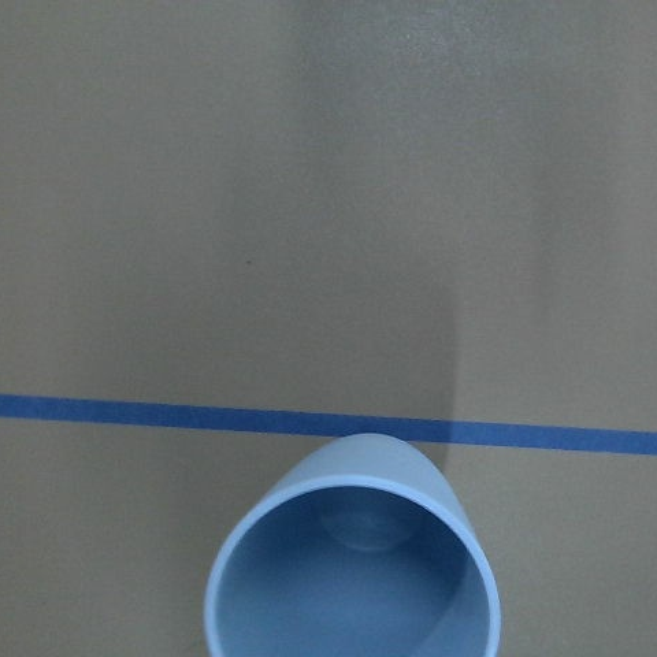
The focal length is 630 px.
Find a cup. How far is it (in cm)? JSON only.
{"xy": [359, 560], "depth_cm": 27.0}
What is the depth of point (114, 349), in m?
0.268
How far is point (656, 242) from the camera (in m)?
0.271
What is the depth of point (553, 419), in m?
0.274
